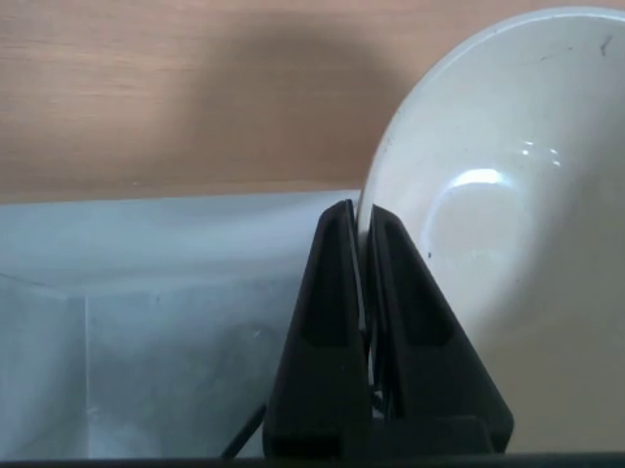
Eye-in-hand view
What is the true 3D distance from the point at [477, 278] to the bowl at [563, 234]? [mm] 41
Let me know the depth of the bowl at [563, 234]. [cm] 17.4
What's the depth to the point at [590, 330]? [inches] 6.5
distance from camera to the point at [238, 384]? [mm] 892
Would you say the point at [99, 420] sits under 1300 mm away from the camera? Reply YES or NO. YES.
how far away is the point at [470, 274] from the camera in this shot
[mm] 175
